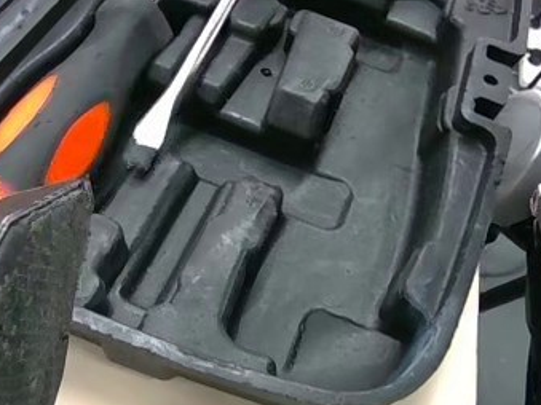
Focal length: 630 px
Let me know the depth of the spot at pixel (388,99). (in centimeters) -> Depth: 22.9 centimeters.
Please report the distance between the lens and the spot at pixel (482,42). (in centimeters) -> It's roughly 21.4 centimeters from the lens.
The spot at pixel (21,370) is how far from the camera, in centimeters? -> It's roughly 7.1 centimeters from the lens.
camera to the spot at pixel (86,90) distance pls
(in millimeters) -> Around 175 millimeters.
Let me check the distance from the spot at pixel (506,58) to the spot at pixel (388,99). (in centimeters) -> ~4.2 centimeters
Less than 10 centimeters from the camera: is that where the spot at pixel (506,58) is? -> Nope
